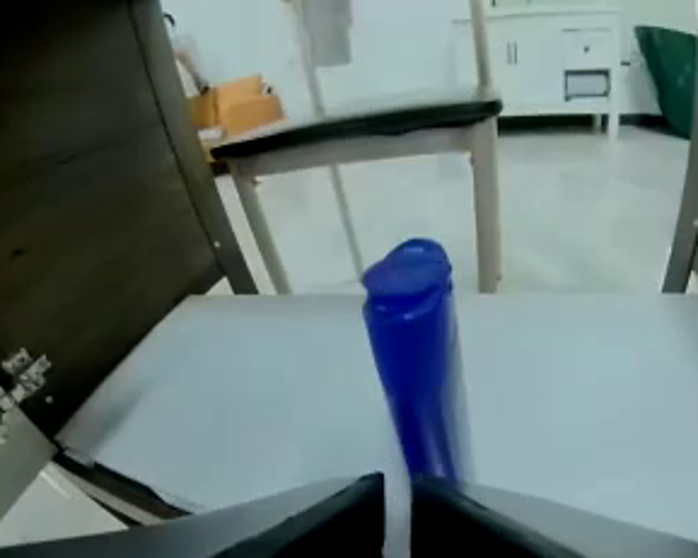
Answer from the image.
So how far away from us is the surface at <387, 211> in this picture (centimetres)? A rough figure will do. 138 cm.
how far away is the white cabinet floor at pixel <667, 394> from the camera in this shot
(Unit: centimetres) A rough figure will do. About 21 cm.
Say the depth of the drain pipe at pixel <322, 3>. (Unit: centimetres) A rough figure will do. 24 cm or so.
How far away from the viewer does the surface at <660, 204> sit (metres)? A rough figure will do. Looks like 0.96 m.
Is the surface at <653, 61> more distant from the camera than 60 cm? Yes.
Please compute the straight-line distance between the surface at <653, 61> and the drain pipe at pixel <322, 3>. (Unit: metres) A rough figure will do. About 2.42 m, straight-line.
